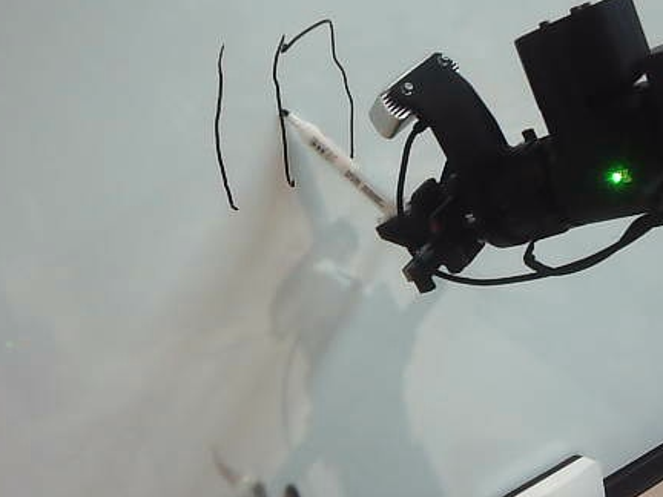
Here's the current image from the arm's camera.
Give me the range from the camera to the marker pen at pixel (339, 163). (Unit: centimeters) around 52.5 cm
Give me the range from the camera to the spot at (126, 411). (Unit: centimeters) around 52.0 cm
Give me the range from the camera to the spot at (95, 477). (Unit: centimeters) around 51.9 cm
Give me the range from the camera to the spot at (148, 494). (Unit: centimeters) around 53.9 cm
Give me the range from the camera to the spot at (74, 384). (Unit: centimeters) around 50.1 cm
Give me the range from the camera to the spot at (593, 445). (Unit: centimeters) around 73.6 cm
